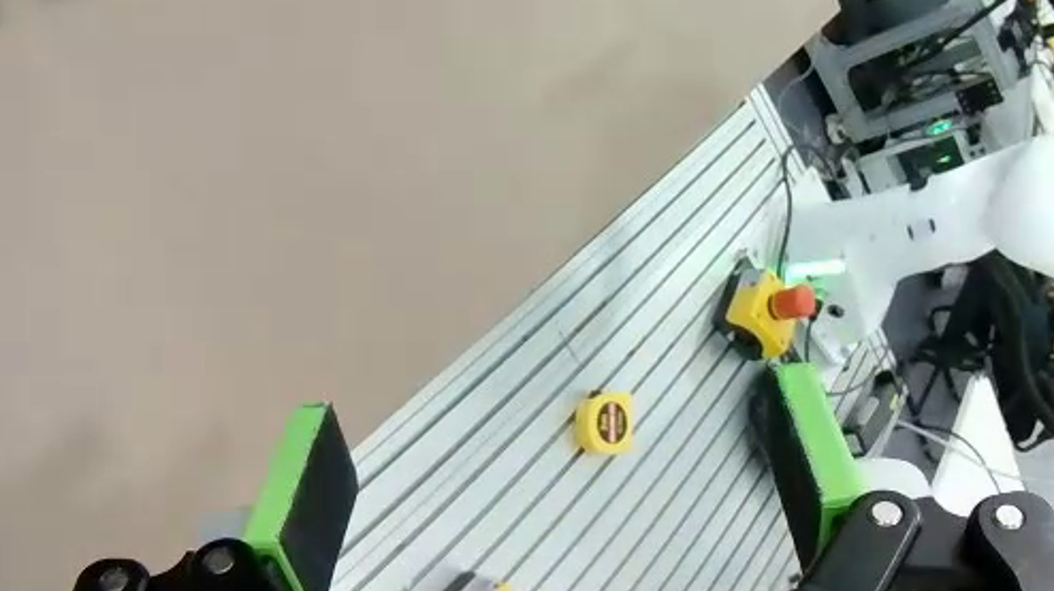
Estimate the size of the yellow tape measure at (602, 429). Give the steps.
Real span ≈ 6.0 cm
Edges: (602, 391), (602, 455)
Apparent span = 455 − 391 = 64 px
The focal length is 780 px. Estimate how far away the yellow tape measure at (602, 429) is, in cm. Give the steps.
Distance = focal length × real span ÷ apparent span = 780 × 6.0 ÷ 64 = 73.1 cm
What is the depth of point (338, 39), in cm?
47.8
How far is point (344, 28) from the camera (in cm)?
48.4
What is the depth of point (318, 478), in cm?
12.1
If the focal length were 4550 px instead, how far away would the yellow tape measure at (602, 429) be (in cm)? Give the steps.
Distance = focal length × real span ÷ apparent span = 4550 × 6.0 ÷ 64 = 426.6 cm
